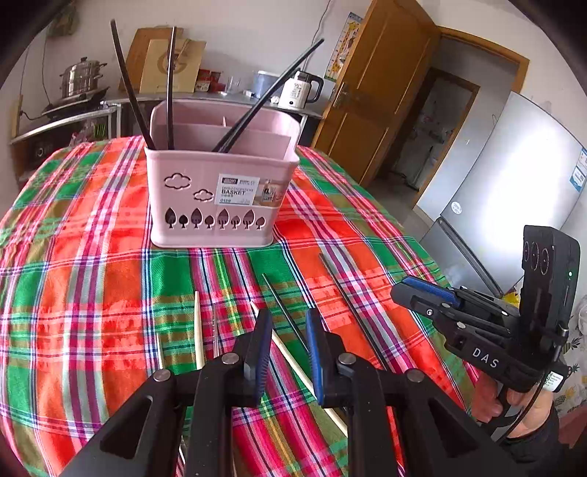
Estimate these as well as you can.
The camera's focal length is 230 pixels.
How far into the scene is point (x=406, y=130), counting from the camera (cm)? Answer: 255.6 cm, roughly.
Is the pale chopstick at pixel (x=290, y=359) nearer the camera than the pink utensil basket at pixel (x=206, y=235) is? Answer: yes
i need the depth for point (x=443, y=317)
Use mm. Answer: It's about 129 mm away.
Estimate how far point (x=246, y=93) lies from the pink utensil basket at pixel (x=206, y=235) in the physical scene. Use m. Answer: 1.352 m
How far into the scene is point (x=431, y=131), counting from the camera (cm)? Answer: 279.2 cm, roughly.
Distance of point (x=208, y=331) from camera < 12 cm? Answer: no
